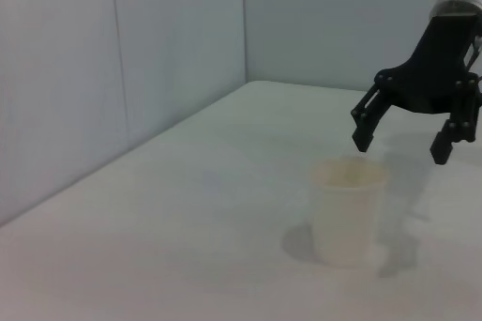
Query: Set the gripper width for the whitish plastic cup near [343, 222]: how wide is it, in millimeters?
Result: 55 millimeters
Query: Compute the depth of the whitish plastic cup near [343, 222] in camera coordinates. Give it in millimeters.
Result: 475 millimeters
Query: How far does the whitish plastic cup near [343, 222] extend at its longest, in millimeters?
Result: 97 millimeters
